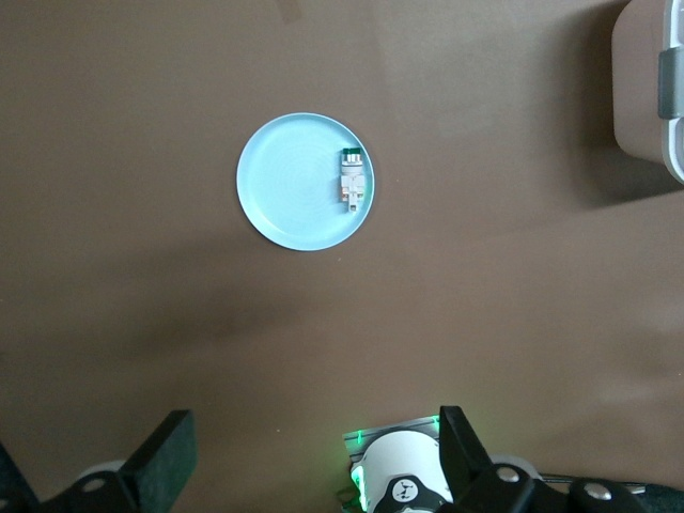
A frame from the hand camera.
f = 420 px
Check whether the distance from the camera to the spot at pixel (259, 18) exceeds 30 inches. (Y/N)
N
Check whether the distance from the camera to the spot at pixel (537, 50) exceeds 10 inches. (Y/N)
Y
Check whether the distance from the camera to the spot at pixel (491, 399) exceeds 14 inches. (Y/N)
Y
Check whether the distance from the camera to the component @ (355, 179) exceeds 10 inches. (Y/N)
Y
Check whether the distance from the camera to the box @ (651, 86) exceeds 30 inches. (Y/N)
N
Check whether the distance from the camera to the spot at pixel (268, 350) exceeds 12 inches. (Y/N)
Y
